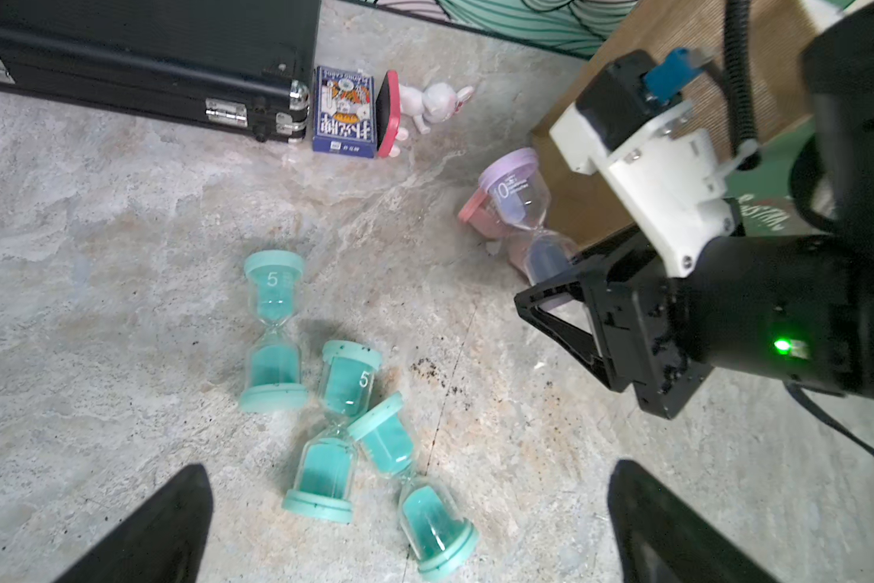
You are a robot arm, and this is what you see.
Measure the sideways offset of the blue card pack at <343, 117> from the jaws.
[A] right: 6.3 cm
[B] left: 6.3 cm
[B]
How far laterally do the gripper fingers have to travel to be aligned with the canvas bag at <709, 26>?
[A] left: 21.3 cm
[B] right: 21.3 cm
[B]
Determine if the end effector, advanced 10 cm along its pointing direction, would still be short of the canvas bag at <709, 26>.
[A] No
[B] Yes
[B]
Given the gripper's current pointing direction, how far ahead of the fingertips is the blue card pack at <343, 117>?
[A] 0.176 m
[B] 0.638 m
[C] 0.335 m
[C]
